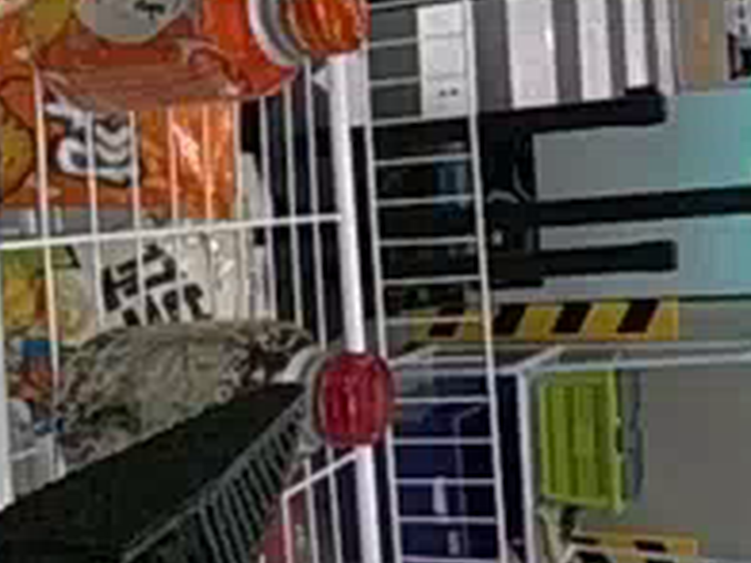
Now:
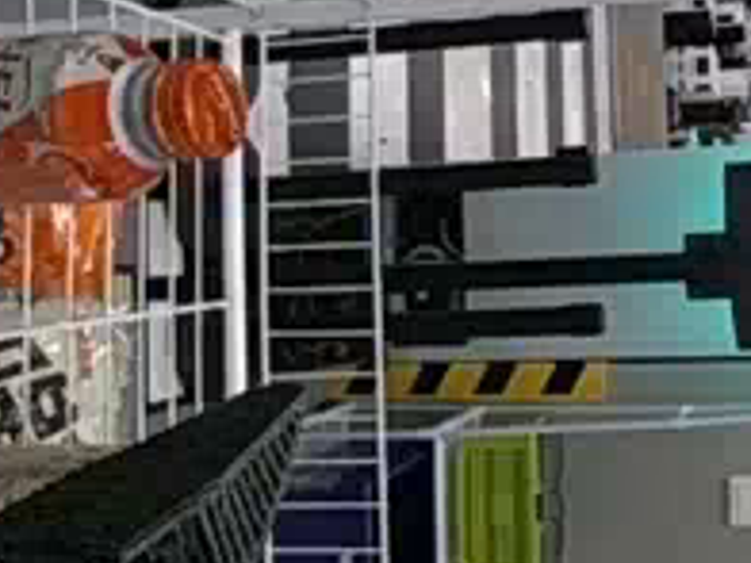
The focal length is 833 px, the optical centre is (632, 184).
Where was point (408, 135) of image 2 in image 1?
[476, 88]
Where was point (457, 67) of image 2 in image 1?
[520, 17]
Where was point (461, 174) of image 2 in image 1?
[530, 118]
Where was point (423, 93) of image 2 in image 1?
[488, 46]
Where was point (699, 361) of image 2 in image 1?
out of view
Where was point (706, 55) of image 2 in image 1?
out of view
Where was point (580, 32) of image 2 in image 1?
out of view
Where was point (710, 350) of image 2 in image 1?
out of view
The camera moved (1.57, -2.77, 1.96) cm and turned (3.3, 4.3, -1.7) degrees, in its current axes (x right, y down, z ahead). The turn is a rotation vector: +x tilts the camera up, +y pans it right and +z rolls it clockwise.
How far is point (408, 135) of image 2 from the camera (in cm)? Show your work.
Same point in image 1: (476, 88)
Lens distortion: small
With the camera's turn undone = (476, 88) rotated by (-3.3, -4.3, 1.7) degrees = (413, 130)
Disparity in x = 413 − 408 = 5 px, too small to triangulate
Depth by eye ≈ 264.1 cm
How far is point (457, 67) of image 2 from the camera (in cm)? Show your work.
Same point in image 1: (520, 17)
Lens distortion: small
With the camera's turn undone = (520, 17) rotated by (-3.3, -4.3, 1.7) degrees = (461, 60)
Disparity in y = 60 − 67 = -7 px, too small to triangulate
Depth by eye ≈ 307.6 cm
